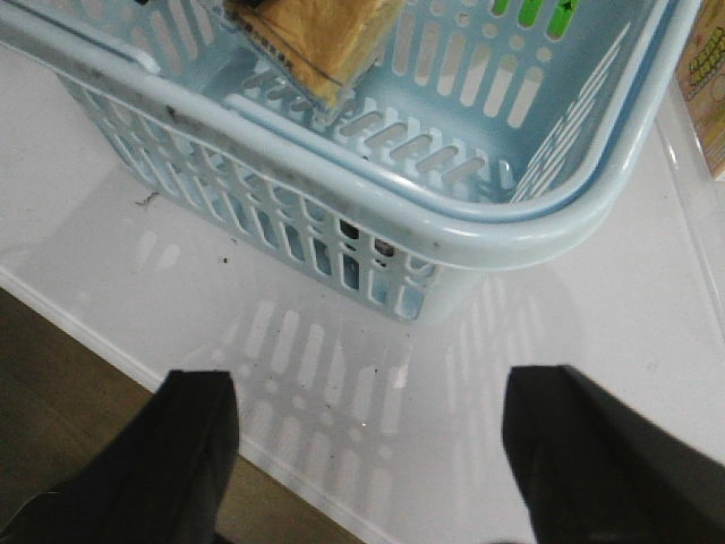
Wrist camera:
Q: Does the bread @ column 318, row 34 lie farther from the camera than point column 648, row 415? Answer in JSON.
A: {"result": false}
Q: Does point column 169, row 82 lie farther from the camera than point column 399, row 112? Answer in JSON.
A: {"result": false}
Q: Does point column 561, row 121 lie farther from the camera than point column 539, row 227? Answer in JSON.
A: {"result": true}
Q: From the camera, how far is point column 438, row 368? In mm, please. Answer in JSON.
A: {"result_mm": 355}
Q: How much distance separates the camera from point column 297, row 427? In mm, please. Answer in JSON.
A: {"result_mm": 336}
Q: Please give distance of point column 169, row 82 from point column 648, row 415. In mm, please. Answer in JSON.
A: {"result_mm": 328}
